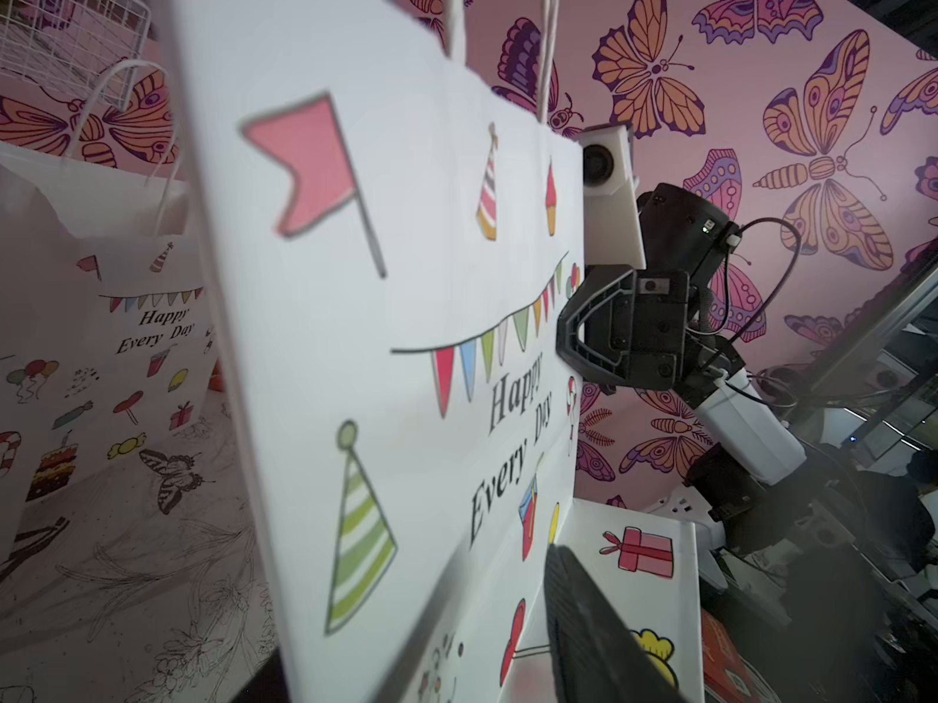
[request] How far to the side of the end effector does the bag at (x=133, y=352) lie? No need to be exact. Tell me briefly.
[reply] 12 in to the left or so.
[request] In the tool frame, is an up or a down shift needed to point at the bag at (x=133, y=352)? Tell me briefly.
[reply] Move the gripper down.
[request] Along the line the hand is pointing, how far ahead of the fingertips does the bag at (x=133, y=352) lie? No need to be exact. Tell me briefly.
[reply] 10 in.
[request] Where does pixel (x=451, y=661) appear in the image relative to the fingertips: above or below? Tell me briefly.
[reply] Pixel (x=451, y=661) appears below the fingertips in the image.
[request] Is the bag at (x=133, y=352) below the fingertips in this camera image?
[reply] No.
